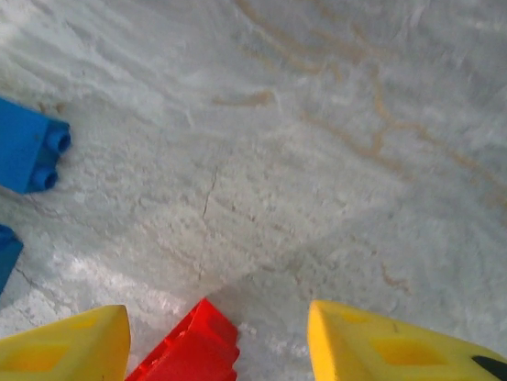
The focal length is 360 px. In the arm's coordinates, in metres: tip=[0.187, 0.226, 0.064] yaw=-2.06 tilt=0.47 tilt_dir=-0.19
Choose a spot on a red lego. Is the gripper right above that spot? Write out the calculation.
Red lego: pixel (186, 359)
Where the gripper would land: (237, 274)
Gap right in the image ≈ -0.015 m
Gap up in the image ≈ -0.023 m
Image right, in the arm's axes = (cos(yaw), sin(yaw)) = (cos(-2.06), sin(-2.06)) = (-0.470, -0.883)
Image up, in the arm's axes = (-sin(yaw), cos(yaw)) = (0.883, -0.470)
Move = gap right × image right + gap up × image up = -0.015 × (-0.470, -0.883) + (-0.023) × (0.883, -0.470) = (-0.013, 0.024) m
New position = tip + move = (0.187, 0.226) + (-0.013, 0.024) = (0.174, 0.250) m
Distance to move = √((-0.013)² + 0.024²) = 0.027 m
Lined up (within 0.02 m)? 0.027 ≥ 0.02, so no
